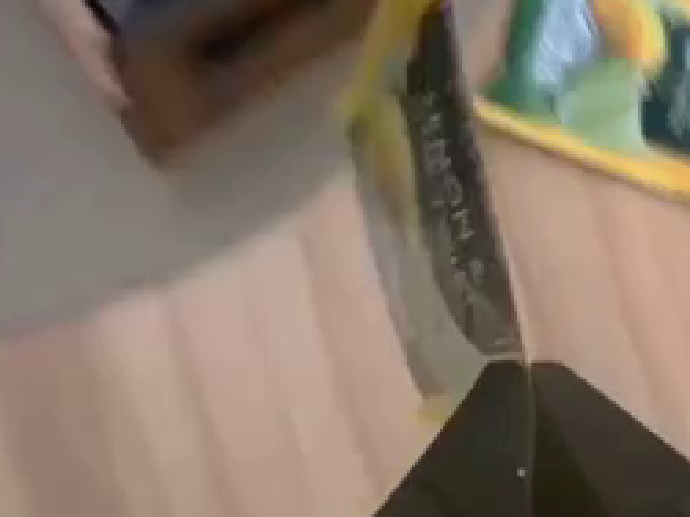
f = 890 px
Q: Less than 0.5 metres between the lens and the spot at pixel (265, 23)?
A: Yes.
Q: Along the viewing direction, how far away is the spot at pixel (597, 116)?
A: Around 0.253 metres.
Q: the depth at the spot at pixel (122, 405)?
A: Around 0.240 metres.
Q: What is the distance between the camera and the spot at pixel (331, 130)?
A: Around 0.255 metres.
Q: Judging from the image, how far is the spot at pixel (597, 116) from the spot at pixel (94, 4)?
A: Around 0.139 metres.
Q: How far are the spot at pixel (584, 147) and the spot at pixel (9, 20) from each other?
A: Around 0.166 metres.
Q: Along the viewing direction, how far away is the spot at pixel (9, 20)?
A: Around 0.260 metres.
